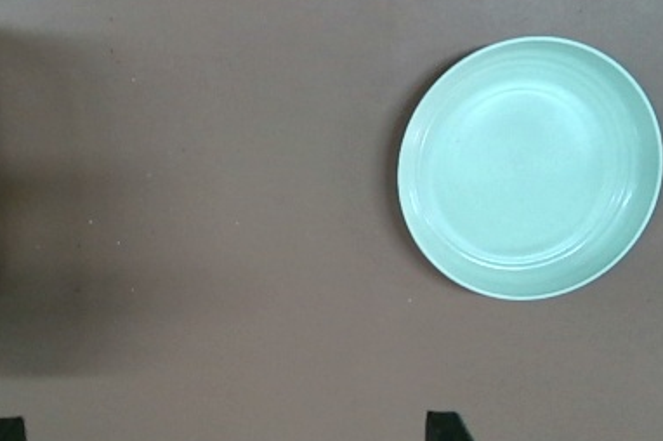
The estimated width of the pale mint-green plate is 20 centimetres.
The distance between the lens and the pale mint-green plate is 51 centimetres.
